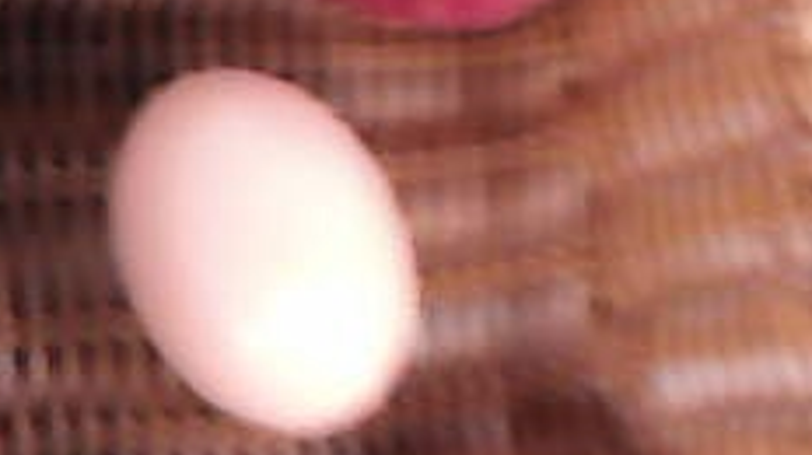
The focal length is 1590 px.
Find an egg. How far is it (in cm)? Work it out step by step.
Position in the image: (264, 250)
Endpoints: (179, 82), (350, 424)
Span in pixels = √((350 − 179)² + (424 − 82)²) = 382 px
Physical span ≈ 5.9 cm
Depth = focal length × physical span / span in pixels = 1590 × 5.9 / 382 = 24.6 cm
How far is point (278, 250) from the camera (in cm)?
23.7
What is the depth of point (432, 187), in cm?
29.1
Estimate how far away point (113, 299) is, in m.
0.267
